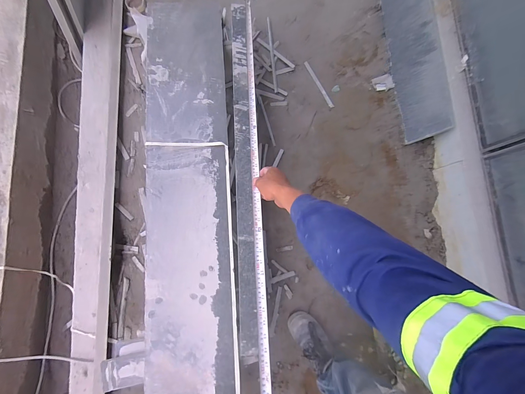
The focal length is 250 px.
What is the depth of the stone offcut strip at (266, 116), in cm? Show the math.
Edges: (257, 92), (275, 146)
Actual span ≈ 25.6 cm
Span in pixels = √((275 - 257)² + (146 - 92)²) = 57 px
Distance from the camera = focal length · actual span / span in pixels = 250 · 25.6 / 57 = 112.3 cm
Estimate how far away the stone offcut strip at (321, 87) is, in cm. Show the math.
Edges: (305, 61), (332, 108)
Actual span ≈ 25.6 cm
Span in pixels = √((332 - 305)² + (108 - 61)²) = 54 px
Distance from the camera = focal length · actual span / span in pixels = 250 · 25.6 / 54 = 118.5 cm
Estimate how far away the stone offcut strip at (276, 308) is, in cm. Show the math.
Edges: (281, 286), (271, 337)
Actual span ≈ 20.8 cm
Span in pixels = √((281 - 271)² + (337 - 286)²) = 52 px
Distance from the camera = focal length · actual span / span in pixels = 250 · 20.8 / 52 = 100.0 cm
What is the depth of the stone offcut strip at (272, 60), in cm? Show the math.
Edges: (268, 17), (276, 93)
Actual span ≈ 36.0 cm
Span in pixels = √((276 - 268)² + (93 - 17)²) = 76 px
Distance from the camera = focal length · actual span / span in pixels = 250 · 36.0 / 76 = 118.4 cm
